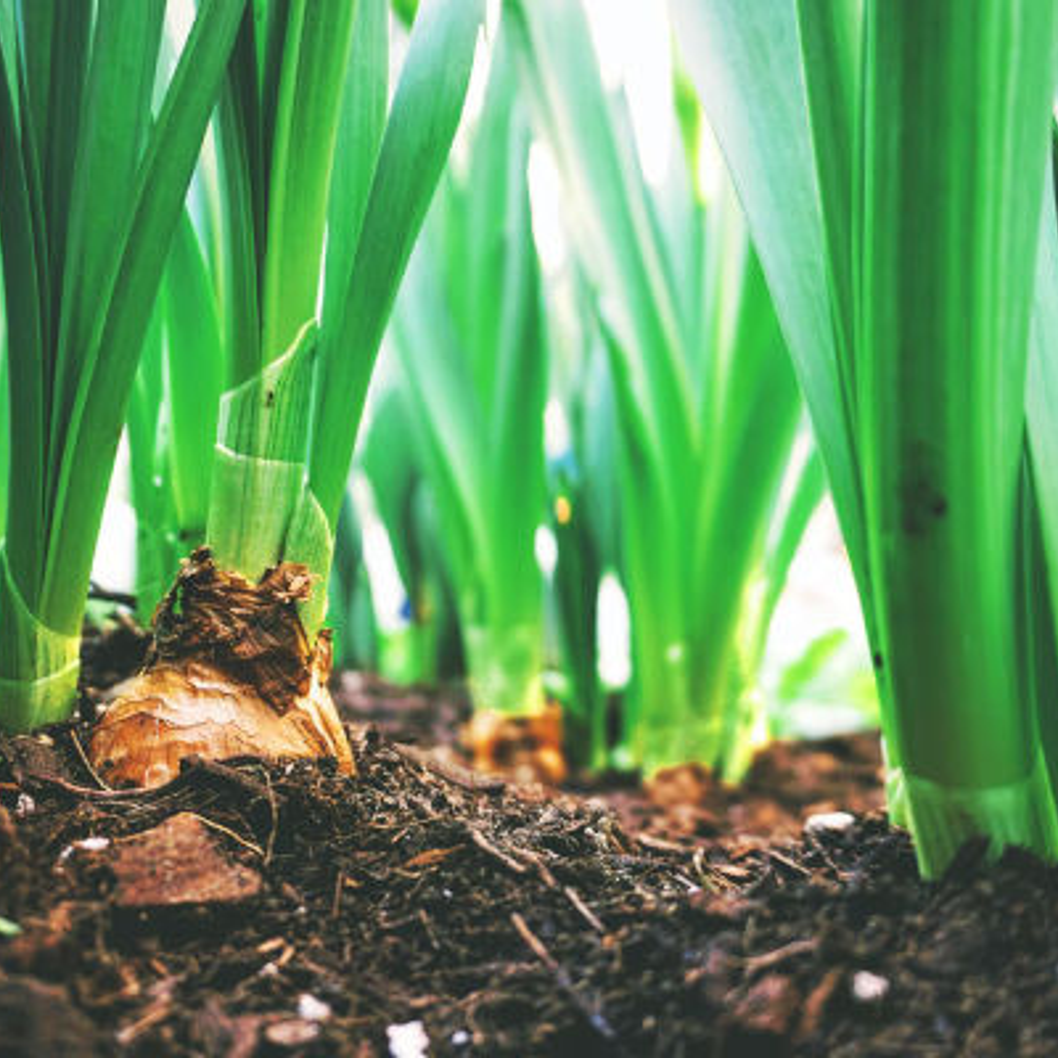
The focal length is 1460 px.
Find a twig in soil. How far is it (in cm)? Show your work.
Position in the image: (562, 979)
Endpoints: (511, 913), (614, 1043)
Apparent size = sqrt((614 - 511)^2 + (1043 - 913)^2) = 166 px
Real size ≈ 2.2 cm
Distance = focal length * real size / apparent size = 1460 * 2.2 / 166 = 19.3 cm
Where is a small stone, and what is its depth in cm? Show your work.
Position in the image: (181, 868)
Endpoints: (115, 863), (260, 876)
Apparent size = sqrt((260 - 115)^2 + (876 - 863)^2) = 146 px
Real size ≈ 2.2 cm
Distance = focal length * real size / apparent size = 1460 * 2.2 / 146 = 22.0 cm
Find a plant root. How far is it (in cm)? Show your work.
Position in the image: (223, 681)
Endpoints: (96, 765), (326, 630)
Apparent size = sqrt((326 - 96)^2 + (765 - 630)^2) = 267 px
Real size ≈ 4.8 cm
Distance = focal length * real size / apparent size = 1460 * 4.8 / 267 = 26.2 cm
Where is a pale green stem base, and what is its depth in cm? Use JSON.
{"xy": [974, 815], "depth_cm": 21.2}
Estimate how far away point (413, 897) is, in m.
0.23
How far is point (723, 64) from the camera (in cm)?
23.2
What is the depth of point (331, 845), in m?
0.24
